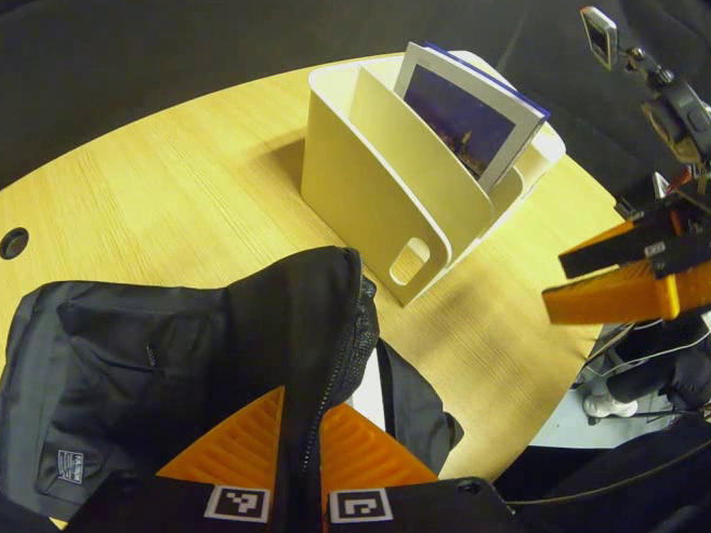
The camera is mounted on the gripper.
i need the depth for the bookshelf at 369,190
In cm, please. Approx. 31.8 cm
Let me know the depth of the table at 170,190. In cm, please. Approx. 39.9 cm
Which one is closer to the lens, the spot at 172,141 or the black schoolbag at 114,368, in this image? The black schoolbag at 114,368
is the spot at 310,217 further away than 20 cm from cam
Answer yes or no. Yes
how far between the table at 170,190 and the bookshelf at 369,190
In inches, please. Approx. 10.6 in
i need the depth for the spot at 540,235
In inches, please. Approx. 19.7 in
